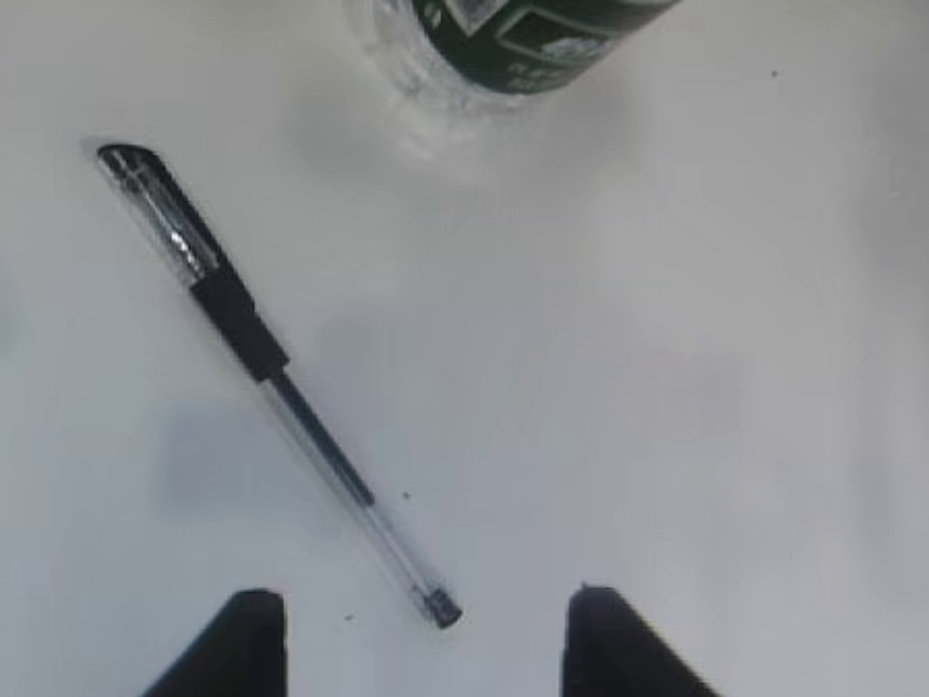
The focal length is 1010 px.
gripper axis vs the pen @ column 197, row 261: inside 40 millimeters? No.
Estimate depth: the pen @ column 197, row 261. About 255 millimeters.
